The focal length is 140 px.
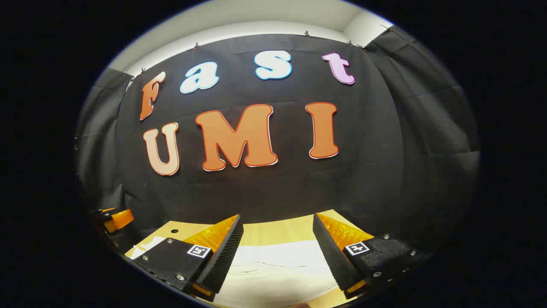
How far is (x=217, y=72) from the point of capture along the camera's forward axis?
1.561 ft

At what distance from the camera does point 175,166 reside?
0.537m

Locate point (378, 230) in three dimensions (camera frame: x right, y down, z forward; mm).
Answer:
(688, 547, 582)

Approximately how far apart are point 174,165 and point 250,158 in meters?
0.389

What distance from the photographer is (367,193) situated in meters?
0.686

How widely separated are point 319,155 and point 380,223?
68.9 cm

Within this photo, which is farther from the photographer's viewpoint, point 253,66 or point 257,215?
point 257,215

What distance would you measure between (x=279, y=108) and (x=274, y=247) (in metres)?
0.671

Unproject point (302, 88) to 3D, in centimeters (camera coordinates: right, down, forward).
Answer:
(13.2, -36.5, 55.5)

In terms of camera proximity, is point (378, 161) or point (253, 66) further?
point (378, 161)

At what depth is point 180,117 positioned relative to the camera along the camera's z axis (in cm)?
49.8

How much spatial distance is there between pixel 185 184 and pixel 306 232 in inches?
25.55

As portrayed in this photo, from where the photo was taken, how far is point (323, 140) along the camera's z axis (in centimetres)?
63.0

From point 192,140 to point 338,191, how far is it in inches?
32.69

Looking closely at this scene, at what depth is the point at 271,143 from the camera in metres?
0.596

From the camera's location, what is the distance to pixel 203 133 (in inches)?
20.81

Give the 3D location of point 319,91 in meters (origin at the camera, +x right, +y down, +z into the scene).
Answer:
(0.222, -0.362, 0.571)

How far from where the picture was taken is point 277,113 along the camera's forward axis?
568mm

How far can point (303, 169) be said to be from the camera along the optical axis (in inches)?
25.74

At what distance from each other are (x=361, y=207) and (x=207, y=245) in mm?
914

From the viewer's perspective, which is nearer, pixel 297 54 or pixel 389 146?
pixel 297 54
